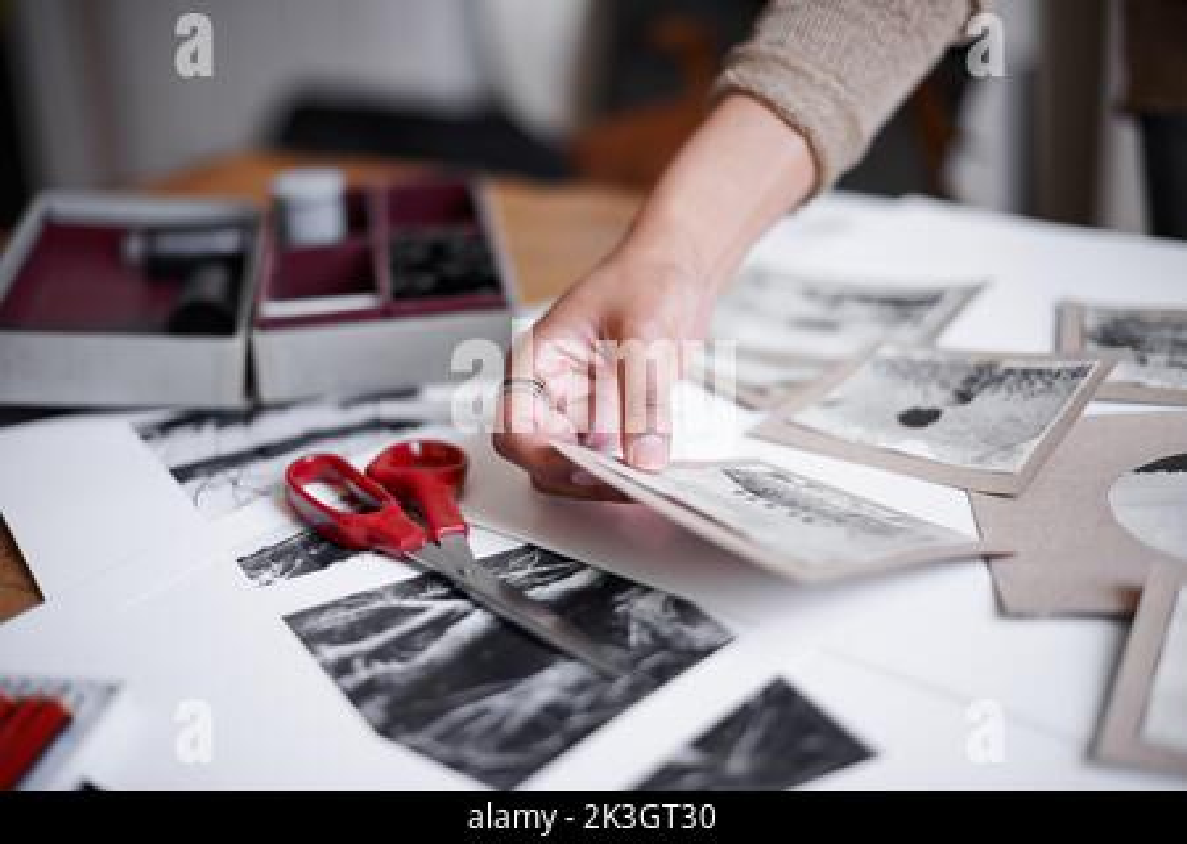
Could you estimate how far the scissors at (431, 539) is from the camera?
0.700 m
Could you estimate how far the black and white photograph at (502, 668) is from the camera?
0.627 m
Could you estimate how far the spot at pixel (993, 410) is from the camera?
0.788 m
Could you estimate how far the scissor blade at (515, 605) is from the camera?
0.651 m
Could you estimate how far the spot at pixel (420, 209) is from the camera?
1.033 m
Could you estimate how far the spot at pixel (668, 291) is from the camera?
0.791 m
